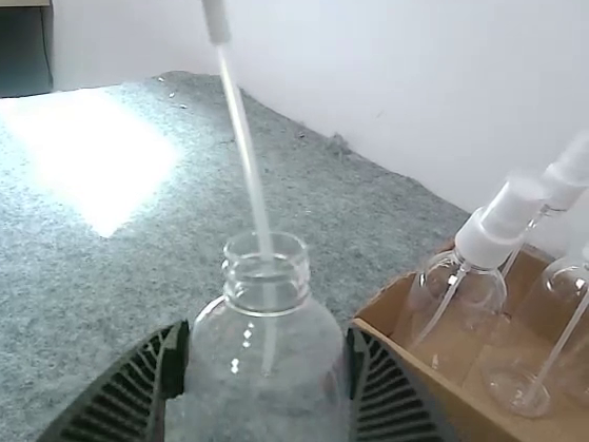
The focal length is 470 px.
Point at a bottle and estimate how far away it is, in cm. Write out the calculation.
Location: (267, 378)
Opposite edges: (189, 363), (345, 363)
Size in the image = 345 − 189 = 156 px
Physical size ≈ 4.0 cm
Depth = focal length × physical size / size in the image = 470 × 4.0 / 156 = 12.1 cm
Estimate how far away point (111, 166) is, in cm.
44.9
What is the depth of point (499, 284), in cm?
21.8
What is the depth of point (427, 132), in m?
0.478
